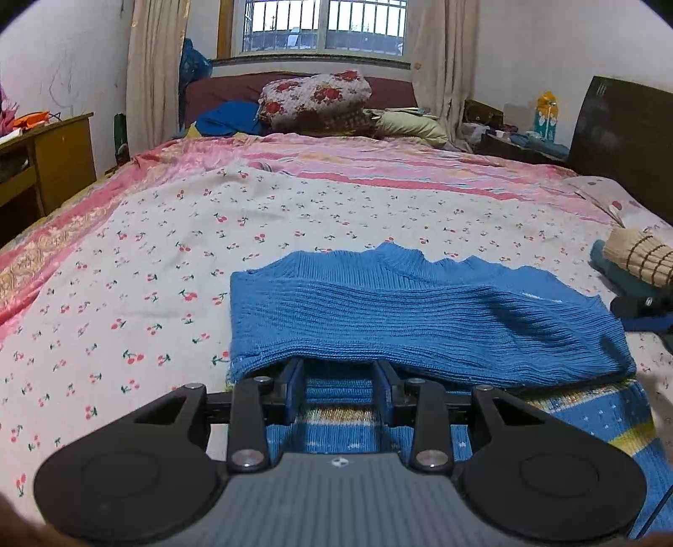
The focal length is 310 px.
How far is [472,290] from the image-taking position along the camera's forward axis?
0.231 meters

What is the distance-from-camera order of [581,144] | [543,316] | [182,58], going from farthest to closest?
[182,58] → [581,144] → [543,316]

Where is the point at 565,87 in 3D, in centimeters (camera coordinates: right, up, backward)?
(136.4, 123.4, -120.9)

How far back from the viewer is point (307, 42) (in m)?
1.818

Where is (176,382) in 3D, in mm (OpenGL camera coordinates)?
(-106, -59, -179)

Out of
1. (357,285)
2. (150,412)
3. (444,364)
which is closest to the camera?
(150,412)

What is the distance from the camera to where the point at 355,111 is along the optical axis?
154.3 cm

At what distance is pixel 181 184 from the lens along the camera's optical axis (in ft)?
1.504

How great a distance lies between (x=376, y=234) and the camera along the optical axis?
0.395 metres

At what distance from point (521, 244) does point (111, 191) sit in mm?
821

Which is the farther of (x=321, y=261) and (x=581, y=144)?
(x=581, y=144)

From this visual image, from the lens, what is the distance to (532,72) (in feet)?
4.678

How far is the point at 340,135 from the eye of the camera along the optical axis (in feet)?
5.180

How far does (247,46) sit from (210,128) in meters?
0.993

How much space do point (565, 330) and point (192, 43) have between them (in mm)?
2627

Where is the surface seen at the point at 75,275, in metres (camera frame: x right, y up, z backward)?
(-0.318, 0.019, -0.280)

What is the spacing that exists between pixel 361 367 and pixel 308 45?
254.2 cm

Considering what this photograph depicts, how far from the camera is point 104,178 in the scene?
702mm

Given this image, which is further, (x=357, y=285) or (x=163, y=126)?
(x=163, y=126)

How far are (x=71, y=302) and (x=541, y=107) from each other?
2.315 meters

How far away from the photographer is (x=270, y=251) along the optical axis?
0.330 meters

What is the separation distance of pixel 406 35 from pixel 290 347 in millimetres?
2524

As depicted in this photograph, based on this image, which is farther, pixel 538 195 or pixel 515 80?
pixel 515 80
